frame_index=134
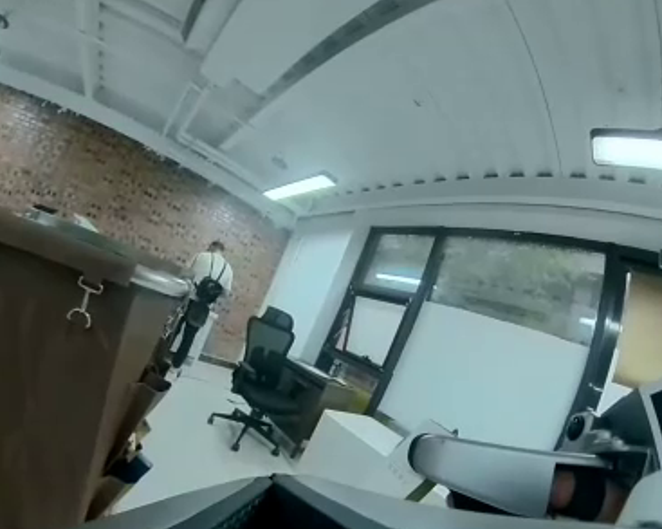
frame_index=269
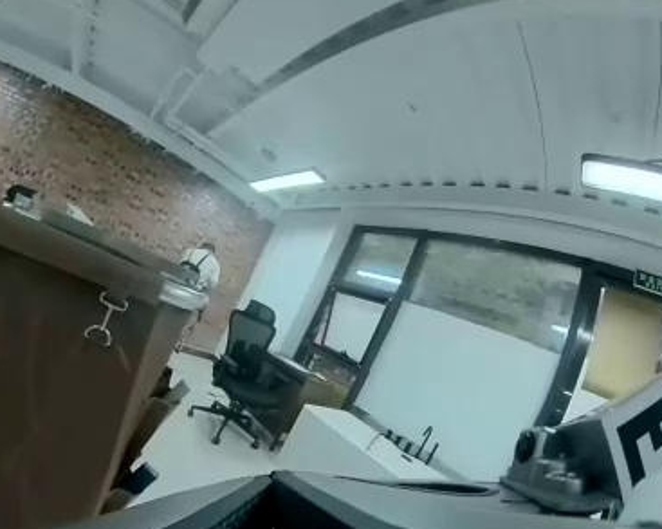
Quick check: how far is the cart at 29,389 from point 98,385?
Straight line: 0.10 m.
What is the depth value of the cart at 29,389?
About 0.17 m.
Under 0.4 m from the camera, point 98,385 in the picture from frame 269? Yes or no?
yes
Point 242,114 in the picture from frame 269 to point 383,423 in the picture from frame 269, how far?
I'd say 3.26 m.
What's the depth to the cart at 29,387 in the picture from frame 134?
Close to 0.19 m.
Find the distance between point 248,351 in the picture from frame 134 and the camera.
That's 2.09 m.
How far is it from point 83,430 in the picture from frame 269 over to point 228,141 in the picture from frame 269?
They're about 3.55 m apart.
